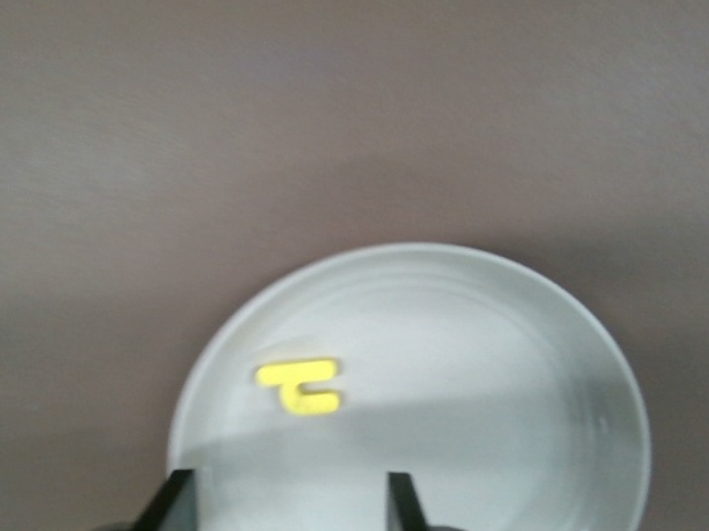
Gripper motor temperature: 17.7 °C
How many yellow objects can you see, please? Just one.
quick check: the cream-beige round plate at pixel 498,338 left or right of the tool tip Right.
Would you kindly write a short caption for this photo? A small yellow object rests on a round white dish on a brownish surface.
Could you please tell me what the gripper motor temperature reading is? The gripper motor temperature reading is 17.7 °C.
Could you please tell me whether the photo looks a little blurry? Yes, it does.
